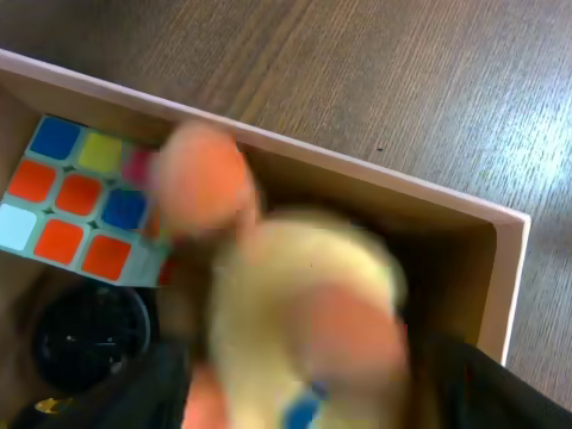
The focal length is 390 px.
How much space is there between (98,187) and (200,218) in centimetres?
5.6

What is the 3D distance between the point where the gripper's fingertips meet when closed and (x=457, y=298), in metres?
0.073

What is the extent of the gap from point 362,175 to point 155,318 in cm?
12.9

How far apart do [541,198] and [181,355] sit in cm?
21.6

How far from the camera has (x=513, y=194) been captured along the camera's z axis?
215 mm

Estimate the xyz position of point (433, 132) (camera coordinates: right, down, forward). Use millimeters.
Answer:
(87, -48, 223)

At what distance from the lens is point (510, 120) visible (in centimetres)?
22.4

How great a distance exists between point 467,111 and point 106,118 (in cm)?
19.5

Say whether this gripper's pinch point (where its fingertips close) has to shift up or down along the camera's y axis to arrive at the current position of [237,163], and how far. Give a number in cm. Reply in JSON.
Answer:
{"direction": "up", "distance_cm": 5.0}

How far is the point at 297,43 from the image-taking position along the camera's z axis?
0.236m

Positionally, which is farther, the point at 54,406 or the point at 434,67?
the point at 434,67

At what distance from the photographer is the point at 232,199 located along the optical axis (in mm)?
127

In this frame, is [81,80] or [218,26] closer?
[81,80]

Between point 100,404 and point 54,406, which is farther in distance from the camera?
point 54,406

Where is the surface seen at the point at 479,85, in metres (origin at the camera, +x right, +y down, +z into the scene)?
(0.119, -0.080, 0.229)

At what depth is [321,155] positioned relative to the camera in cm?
11.8

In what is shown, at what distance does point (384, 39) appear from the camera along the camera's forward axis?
0.775ft

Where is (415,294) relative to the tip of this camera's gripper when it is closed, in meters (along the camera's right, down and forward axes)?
(0.059, 0.006, 0.095)

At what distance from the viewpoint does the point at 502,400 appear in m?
0.060

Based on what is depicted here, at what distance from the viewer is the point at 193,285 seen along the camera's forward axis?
20.3 centimetres

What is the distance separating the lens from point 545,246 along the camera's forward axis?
20.8cm

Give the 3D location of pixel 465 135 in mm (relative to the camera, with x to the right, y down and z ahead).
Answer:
(107, -47, 223)

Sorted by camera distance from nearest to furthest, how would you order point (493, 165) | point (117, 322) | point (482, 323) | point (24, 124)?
point (482, 323), point (24, 124), point (117, 322), point (493, 165)

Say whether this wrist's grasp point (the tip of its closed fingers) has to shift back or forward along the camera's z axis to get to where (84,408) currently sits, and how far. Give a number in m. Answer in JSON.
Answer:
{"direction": "back", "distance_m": 0.033}

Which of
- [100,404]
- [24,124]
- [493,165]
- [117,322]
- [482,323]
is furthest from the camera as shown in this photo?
[493,165]

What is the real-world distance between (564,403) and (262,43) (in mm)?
262
